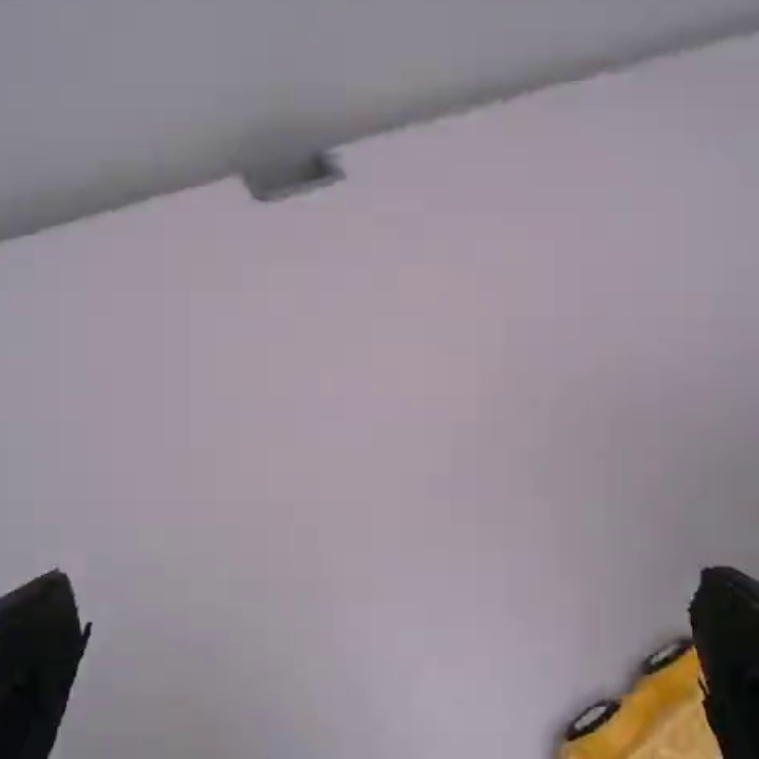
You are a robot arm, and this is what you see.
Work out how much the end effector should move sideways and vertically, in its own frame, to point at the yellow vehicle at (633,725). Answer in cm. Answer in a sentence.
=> To center the yellow vehicle at (633,725) on the tool axis, the gripper moves 10.2 cm to the right and 17.4 cm down.
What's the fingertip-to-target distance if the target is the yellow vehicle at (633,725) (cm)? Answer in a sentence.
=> The gap from the gripper tips to the yellow vehicle at (633,725) is around 22.6 cm.
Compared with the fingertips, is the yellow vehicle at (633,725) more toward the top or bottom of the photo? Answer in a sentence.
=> The yellow vehicle at (633,725) is closer to the bottom edge than the fingertips.
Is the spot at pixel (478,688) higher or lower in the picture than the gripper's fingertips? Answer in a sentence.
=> The spot at pixel (478,688) is lower in the picture.
